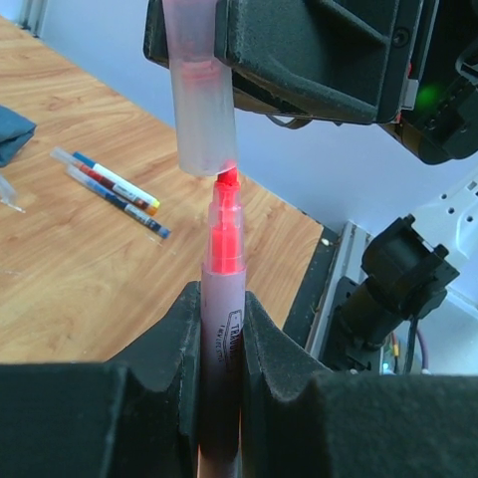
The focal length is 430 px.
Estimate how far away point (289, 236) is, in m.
0.642
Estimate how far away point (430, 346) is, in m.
0.591
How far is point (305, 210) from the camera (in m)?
0.820
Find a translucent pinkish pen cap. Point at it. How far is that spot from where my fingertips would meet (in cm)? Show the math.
Where the fingertips would meet: pixel (222, 297), depth ≈ 14.9 cm
Translucent pinkish pen cap: pixel (200, 75), depth ≈ 8.4 cm
Forward = object depth - fingertip depth = 8.4 - 14.9 = -6.5 cm
Right of the fingertips ≈ -0.4 cm
Down from the fingertips ≈ -5.2 cm
Distance = sqrt(forward^2 + right^2 + down^2) = sqrt((-6.5)^2 + (-0.4)^2 + (-5.2)^2) = 8.3 cm
